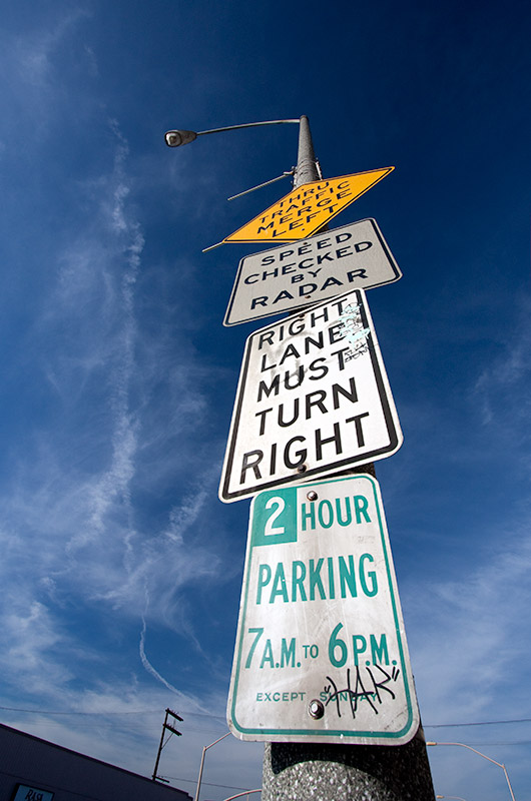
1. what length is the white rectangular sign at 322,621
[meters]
0.45
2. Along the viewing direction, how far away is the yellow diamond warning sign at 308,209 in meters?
2.25
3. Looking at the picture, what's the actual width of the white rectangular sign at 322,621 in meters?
0.29
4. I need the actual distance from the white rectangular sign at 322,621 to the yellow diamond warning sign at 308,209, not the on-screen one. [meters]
1.91
